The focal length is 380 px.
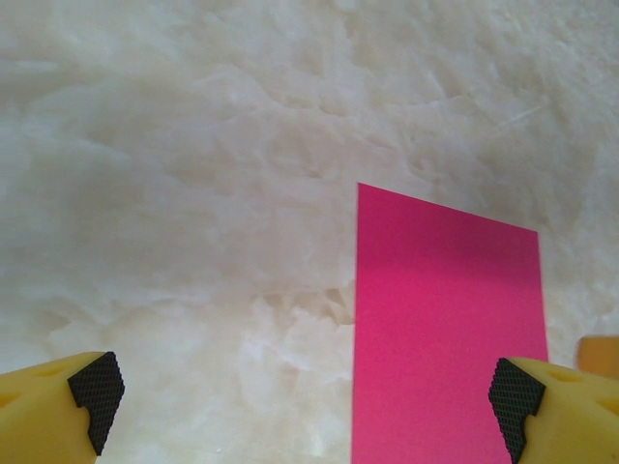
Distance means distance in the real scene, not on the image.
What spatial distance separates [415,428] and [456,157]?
0.192 metres

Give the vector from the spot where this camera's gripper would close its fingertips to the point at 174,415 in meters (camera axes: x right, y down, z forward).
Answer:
(-0.056, 0.043, 0.069)

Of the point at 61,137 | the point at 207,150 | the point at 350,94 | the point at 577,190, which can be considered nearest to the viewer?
the point at 61,137

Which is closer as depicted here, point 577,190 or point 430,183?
point 430,183

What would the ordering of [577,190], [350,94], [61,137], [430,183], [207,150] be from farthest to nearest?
[577,190] > [430,183] > [350,94] > [207,150] > [61,137]

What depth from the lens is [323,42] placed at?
244 millimetres

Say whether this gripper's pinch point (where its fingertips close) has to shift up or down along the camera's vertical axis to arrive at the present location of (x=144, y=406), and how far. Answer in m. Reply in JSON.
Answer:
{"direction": "down", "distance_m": 0.037}

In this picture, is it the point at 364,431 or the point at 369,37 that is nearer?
the point at 364,431

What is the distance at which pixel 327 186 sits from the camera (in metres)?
0.225

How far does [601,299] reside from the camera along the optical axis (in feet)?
1.164

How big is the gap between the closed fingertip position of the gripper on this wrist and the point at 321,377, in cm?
11.4

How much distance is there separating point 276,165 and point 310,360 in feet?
0.347

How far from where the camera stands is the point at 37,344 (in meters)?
0.144

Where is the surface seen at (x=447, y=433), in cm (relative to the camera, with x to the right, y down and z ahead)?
(9.0, 12.3, 23.4)

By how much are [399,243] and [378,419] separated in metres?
0.105

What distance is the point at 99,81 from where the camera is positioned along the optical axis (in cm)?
17.3

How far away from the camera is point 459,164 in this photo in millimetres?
289

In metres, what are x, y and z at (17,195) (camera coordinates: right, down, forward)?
(-0.114, -0.016, 0.150)

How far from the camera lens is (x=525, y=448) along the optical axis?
8.2 cm

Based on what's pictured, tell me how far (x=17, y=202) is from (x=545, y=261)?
364mm

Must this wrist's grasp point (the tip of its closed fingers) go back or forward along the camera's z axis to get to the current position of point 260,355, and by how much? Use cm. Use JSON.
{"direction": "forward", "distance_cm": 9.2}

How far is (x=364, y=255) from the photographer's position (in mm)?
228

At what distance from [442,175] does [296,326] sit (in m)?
0.159

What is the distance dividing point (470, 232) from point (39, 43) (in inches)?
10.92

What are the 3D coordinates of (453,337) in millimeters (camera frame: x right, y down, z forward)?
(100, 68, 252)

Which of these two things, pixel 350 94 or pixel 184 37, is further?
pixel 350 94

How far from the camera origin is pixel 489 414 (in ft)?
0.837
